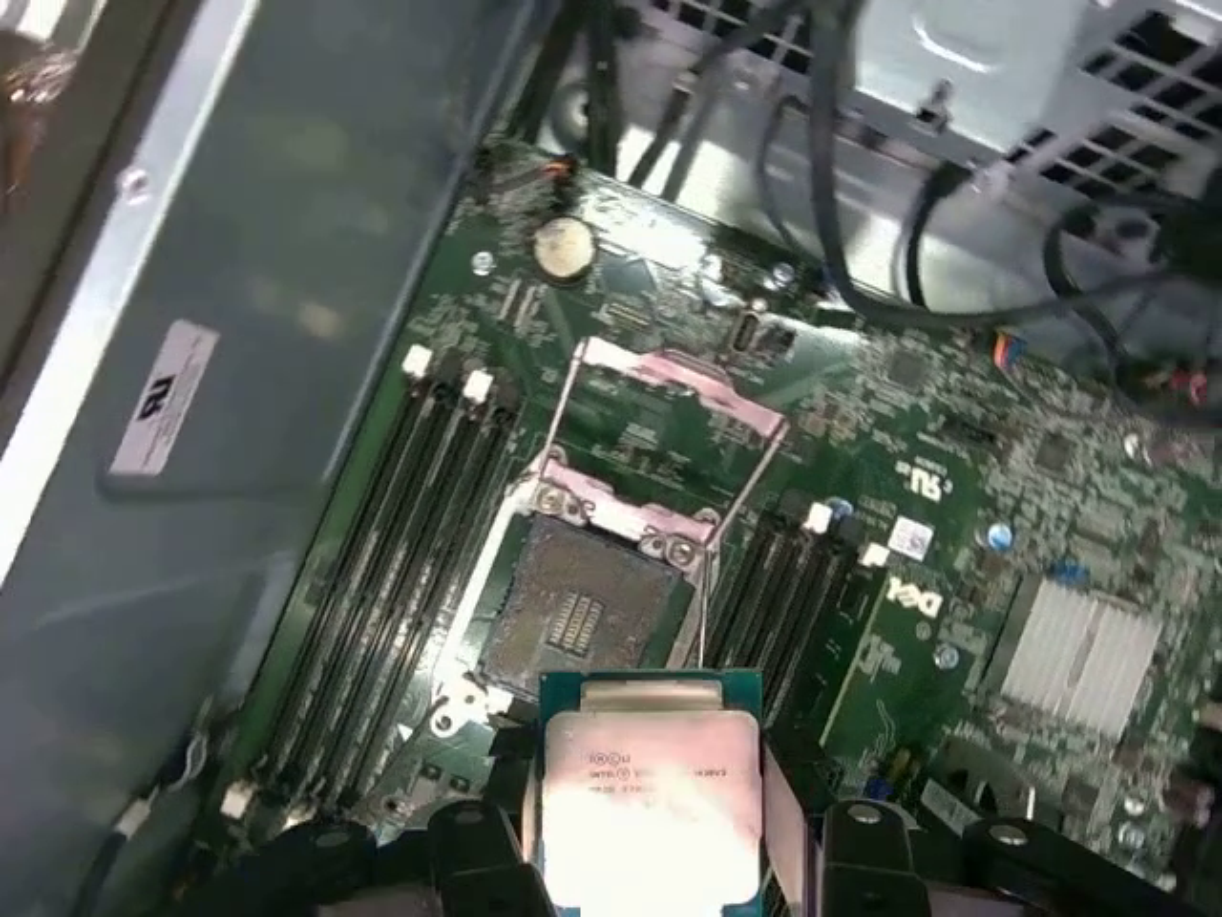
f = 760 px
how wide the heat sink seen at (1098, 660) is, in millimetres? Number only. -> 43
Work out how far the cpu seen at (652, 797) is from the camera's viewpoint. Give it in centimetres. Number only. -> 14.5
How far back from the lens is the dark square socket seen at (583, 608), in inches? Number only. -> 9.9
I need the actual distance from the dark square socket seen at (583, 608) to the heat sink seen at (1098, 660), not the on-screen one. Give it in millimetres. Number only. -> 170
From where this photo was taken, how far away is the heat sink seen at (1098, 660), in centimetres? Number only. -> 24.6
